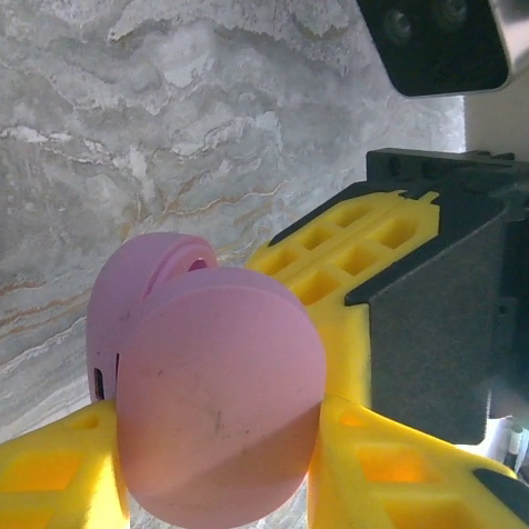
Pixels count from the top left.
[INFO] claw tip to the open pink charging case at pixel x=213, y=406 distance (millimetres): 17
